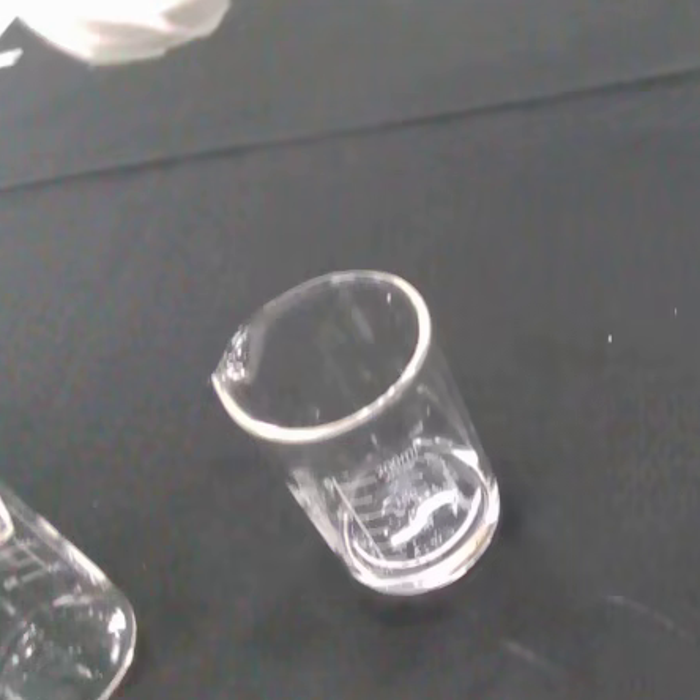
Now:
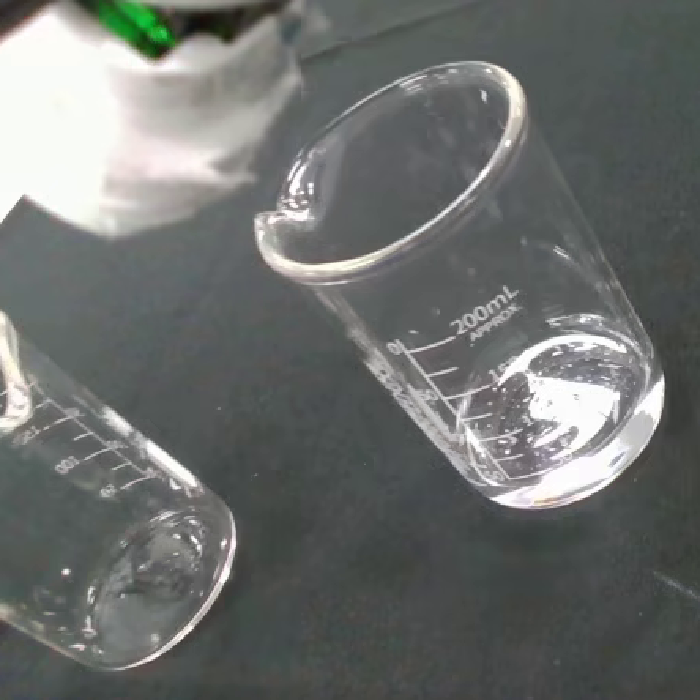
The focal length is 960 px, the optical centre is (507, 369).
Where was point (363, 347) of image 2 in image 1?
[298, 479]
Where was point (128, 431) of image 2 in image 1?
[56, 538]
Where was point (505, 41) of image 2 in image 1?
[338, 183]
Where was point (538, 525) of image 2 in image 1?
[407, 607]
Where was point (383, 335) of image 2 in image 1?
[319, 476]
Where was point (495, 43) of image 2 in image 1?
[329, 183]
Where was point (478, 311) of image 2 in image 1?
[390, 459]
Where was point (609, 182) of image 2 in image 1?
[441, 325]
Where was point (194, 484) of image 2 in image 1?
[99, 579]
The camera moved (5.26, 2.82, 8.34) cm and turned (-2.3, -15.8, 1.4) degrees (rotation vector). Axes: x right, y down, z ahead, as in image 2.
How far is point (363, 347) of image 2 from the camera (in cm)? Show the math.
Match in image 1: (298, 479)
Lens distortion: small
With the camera's turn undone = (298, 479) rotated by (2.3, 15.8, -1.4) degrees = (569, 440)
Disparity in x = 569 - 363 = 206 px
Pixels from centre = 569 - 507 = 62 px
Depth = (focal length * move right - pixels from centre * move ahead) / disparity = (960 * 5.26 - 62 * 8.34) / 206 = (5049.6 - 517.08) / 206 = 4532.52 / 206 = 22.0 cm
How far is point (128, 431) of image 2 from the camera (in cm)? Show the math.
Match in image 1: (56, 538)
Lens distortion: small
With the camera's turn undone = (56, 538) rotated by (2.3, 15.8, -1.4) degrees = (354, 493)
Disparity in x = 354 - 128 = 226 px
Pixels from centre = 354 - 507 = -153 px
Depth = (focal length * move right - pixels from centre * move ahead) / disparity = (960 * 5.26 - (-153) * 8.34) / 226 = (5049.6 - (-1276.02)) / 226 = 6325.62 / 226 = 28.0 cm
